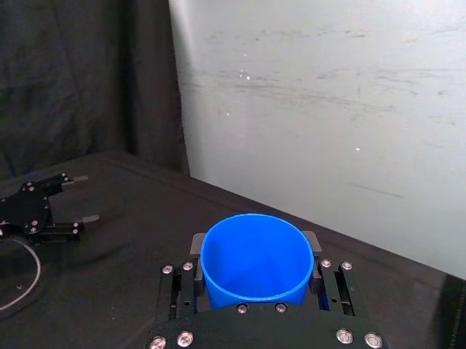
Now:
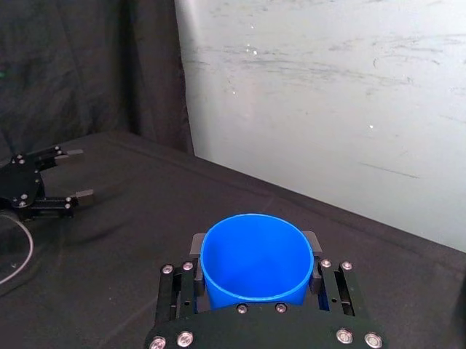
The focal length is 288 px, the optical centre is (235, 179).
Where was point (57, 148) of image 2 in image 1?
[63, 175]
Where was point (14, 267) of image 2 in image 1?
[20, 289]
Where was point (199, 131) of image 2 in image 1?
[193, 150]
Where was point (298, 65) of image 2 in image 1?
[288, 91]
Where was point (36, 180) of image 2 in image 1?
[46, 207]
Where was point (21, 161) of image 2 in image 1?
[31, 188]
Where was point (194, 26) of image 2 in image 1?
[189, 51]
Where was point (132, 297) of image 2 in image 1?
[134, 316]
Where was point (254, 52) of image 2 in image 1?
[247, 78]
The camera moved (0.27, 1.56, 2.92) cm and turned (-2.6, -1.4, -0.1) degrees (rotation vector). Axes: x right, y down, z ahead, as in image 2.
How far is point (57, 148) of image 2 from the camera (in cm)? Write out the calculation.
Match in image 1: (63, 175)
Lens distortion: small
Without the rotation = (63, 175) rotated by (2.6, 1.4, 0.1) degrees = (72, 162)
Shift in x = 72 − 57 = 15 px
Pixels from centre = 72 − 235 = -163 px
Depth = (focal length × move right − pixels from centre × move ahead) / shift = (288 × 0.27 − (-163) × 2.92) / 15 = (77.76 − (-475.96)) / 15 = 553.72 / 15 = 36.9 cm
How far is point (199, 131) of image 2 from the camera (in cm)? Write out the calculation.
Match in image 1: (193, 150)
Lens distortion: small
Without the rotation = (193, 150) rotated by (2.6, 1.4, 0.1) degrees = (200, 137)
Shift in y = 137 − 131 = 6 px, too small to triangulate
Depth ≈ 102.8 cm
